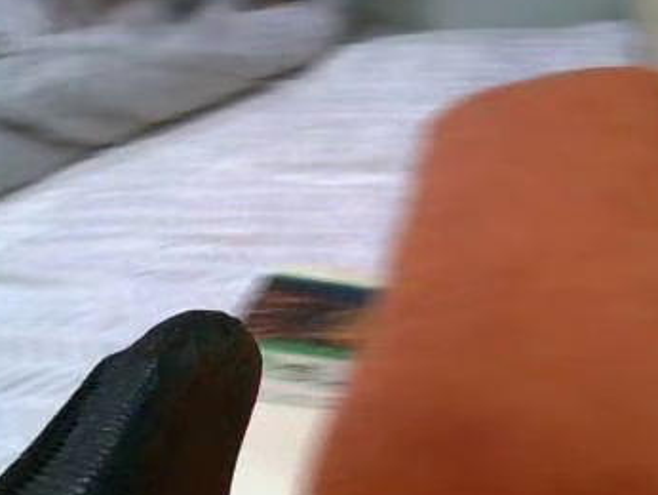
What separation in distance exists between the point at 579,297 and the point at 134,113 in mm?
674

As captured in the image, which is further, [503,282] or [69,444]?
[503,282]

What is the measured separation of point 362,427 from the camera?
0.398m

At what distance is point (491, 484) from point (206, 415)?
0.955 ft

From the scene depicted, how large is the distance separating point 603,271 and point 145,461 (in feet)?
1.248

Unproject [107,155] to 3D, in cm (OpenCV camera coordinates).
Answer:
(-24.9, -10.4, 93.0)

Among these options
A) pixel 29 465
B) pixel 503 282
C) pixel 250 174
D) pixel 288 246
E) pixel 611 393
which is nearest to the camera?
pixel 29 465

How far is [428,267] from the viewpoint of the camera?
48.0cm

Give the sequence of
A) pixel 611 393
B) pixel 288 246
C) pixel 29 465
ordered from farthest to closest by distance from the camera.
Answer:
pixel 288 246
pixel 611 393
pixel 29 465

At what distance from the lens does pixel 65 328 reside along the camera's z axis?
63.5cm

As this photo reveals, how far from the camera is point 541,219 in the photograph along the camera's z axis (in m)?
0.471

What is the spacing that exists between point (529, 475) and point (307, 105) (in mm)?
707

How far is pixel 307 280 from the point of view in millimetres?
650

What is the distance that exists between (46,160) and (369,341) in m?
0.575

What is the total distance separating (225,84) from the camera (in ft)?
3.278

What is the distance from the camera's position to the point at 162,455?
72 mm

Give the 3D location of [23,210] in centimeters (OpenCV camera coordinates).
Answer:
(-31.0, -3.6, 84.2)

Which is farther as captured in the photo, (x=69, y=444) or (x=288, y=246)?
(x=288, y=246)

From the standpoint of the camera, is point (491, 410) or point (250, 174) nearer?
point (491, 410)

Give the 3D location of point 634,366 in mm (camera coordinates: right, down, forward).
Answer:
(147, 57, 353)

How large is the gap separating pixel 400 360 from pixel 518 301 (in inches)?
2.84

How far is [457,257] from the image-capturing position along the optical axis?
470mm

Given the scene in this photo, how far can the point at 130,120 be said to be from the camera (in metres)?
0.943
